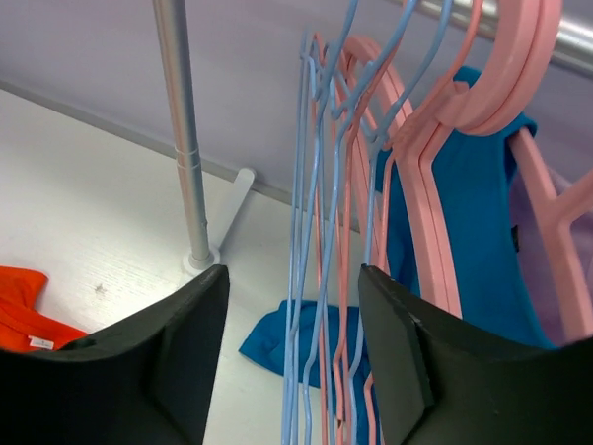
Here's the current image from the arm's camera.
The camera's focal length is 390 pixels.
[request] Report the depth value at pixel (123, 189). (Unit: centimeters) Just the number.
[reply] 64.8
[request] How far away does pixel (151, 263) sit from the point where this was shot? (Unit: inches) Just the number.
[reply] 23.1
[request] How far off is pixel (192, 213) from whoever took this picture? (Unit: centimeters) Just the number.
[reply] 44.2
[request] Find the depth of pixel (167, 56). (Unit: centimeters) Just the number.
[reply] 26.5
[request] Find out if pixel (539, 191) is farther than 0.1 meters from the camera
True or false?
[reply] True.
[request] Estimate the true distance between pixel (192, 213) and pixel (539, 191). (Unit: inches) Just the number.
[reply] 13.2
